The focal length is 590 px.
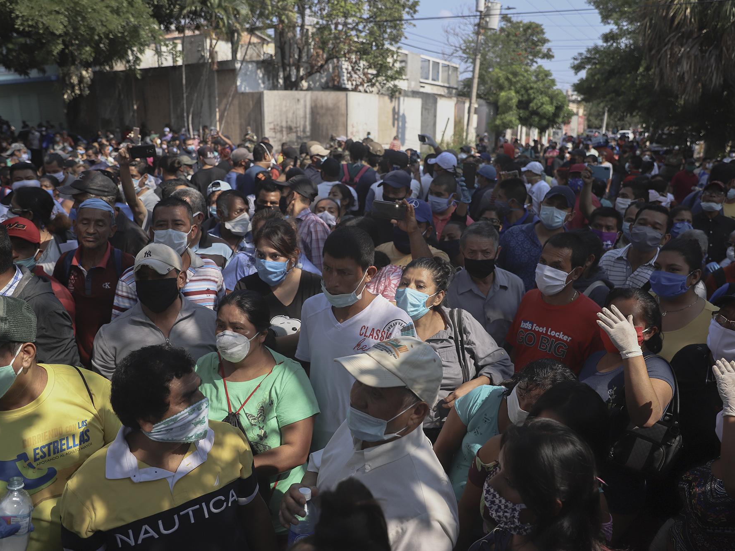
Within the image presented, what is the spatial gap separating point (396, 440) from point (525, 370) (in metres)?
0.86

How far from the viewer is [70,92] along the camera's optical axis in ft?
82.5

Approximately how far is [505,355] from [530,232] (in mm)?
2001

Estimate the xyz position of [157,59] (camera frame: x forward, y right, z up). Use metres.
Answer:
(26.15, -9.38, 9.66)

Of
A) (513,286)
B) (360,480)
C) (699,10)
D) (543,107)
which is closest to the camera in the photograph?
(360,480)

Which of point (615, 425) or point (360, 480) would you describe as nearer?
point (360, 480)

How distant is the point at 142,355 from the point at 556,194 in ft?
14.7

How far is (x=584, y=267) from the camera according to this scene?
3989 millimetres

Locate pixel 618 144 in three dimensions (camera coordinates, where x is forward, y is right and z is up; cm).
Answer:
(2234, 948, 493)

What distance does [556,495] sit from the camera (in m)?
1.86

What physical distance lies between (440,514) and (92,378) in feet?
5.31

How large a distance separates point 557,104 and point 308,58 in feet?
43.4

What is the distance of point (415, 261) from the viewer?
3684 millimetres

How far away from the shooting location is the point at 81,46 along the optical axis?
18.6 meters

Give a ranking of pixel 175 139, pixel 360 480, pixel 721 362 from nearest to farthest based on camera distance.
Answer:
pixel 360 480 < pixel 721 362 < pixel 175 139

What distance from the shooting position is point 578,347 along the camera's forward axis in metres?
3.61

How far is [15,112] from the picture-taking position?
33.1 metres

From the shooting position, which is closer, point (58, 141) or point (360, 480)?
point (360, 480)

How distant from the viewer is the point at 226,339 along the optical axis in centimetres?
276

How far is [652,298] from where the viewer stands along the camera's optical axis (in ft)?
11.1

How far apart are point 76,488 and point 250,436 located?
2.75 feet

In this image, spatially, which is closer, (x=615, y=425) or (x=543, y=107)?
(x=615, y=425)

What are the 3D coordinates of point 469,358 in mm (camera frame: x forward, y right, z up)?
(3435, 592, -486)
